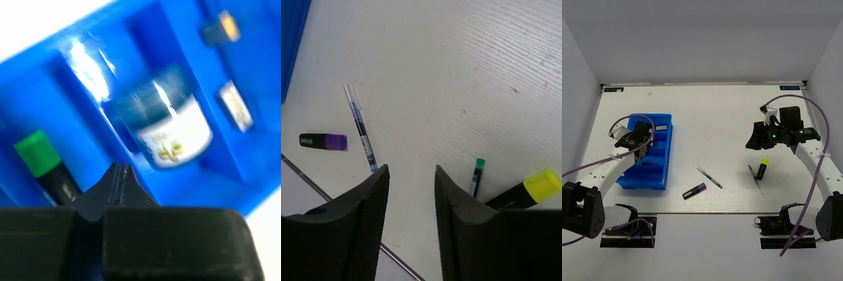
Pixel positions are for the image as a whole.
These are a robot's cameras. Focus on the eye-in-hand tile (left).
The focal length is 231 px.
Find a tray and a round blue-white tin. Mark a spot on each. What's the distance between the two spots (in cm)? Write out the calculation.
Tray: at (275, 170), depth: about 21.4 cm
Round blue-white tin: at (167, 126), depth: about 17.5 cm
Gap in the image plane: about 11.5 cm
Depth gap = 21.4 - 17.5 = 3.9 cm
Distance = sqrt(gap in the image plane^2 + depth gap^2) = sqrt(11.5^2 + 3.9^2) = 12.1 cm
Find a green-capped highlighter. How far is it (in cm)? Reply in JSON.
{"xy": [41, 158], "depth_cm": 19.2}
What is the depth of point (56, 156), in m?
0.20
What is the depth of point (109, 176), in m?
0.12
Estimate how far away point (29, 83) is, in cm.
17.5
